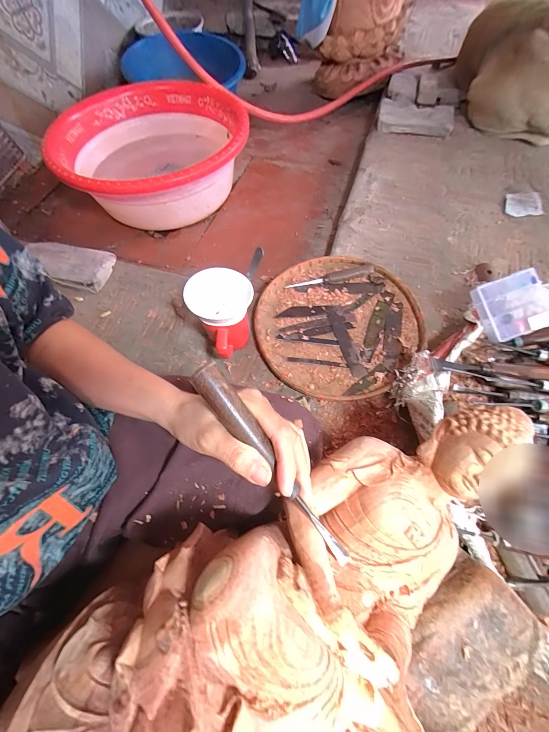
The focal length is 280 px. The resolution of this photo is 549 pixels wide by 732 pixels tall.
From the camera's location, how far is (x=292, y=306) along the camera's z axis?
0.539 metres

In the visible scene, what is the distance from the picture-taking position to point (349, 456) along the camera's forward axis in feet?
0.820

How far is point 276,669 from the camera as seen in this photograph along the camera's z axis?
145mm

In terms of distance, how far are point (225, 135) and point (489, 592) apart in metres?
1.080

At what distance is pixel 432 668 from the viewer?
0.240 m

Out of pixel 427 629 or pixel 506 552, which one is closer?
pixel 427 629

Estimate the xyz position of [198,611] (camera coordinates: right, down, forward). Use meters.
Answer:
(-0.040, 0.130, 0.150)

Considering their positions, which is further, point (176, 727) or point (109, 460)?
point (109, 460)

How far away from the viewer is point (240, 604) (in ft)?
0.479

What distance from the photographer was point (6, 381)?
0.612 feet

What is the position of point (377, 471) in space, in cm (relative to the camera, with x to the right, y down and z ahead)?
(8.8, 9.1, 24.1)

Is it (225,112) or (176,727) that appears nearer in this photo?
(176,727)

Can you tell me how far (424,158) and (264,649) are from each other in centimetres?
104.0

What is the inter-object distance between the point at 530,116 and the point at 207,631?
1148mm

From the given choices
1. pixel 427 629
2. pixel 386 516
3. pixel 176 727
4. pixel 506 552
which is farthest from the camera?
pixel 506 552

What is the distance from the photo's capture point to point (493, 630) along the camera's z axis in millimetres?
246

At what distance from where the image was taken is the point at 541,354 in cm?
38.1

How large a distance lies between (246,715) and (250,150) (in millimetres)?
1164

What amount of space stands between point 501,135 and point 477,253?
0.498m

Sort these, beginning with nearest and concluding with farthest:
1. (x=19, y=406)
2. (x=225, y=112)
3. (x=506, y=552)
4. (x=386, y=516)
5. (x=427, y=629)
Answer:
(x=19, y=406) → (x=386, y=516) → (x=427, y=629) → (x=506, y=552) → (x=225, y=112)

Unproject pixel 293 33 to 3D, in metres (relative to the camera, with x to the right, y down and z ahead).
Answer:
(0.083, -1.475, 1.251)

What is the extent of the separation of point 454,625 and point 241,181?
102.9 centimetres

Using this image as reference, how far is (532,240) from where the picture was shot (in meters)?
0.607
